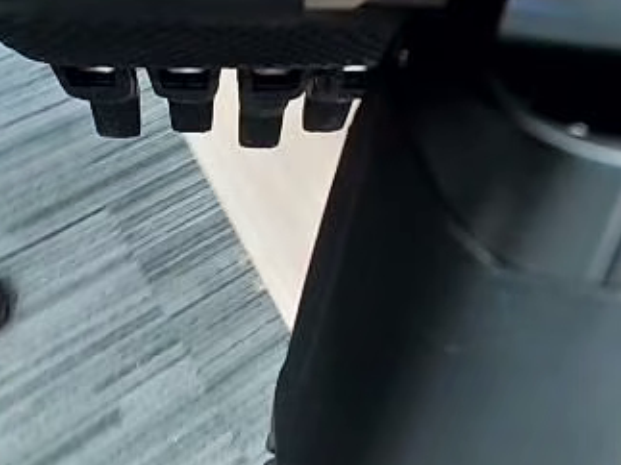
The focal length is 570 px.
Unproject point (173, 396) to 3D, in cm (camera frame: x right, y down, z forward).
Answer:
(-14.6, 17.6, 60.1)

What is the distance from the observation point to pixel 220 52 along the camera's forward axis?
73mm

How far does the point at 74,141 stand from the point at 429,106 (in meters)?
0.602

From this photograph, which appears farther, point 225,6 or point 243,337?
point 243,337

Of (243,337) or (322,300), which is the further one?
(243,337)

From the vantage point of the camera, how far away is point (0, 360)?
525mm

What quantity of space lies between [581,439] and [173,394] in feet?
1.946

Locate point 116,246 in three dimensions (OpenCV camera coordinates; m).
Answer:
(-0.207, 0.015, 0.591)

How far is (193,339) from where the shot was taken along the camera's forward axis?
0.619 m

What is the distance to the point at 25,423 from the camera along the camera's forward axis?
0.529 m

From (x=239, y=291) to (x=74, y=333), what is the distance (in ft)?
0.615

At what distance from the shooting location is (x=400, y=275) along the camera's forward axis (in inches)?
1.98

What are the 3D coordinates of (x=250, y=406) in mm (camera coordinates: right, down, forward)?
(-67, 194, 641)

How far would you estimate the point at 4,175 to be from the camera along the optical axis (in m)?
0.546

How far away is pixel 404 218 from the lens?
5.0cm

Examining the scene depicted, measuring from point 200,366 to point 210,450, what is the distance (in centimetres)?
9.0

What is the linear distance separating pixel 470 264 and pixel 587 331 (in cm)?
1.1

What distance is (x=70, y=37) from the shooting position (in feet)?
0.228

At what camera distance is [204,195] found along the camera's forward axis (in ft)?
2.122

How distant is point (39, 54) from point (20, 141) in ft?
1.804
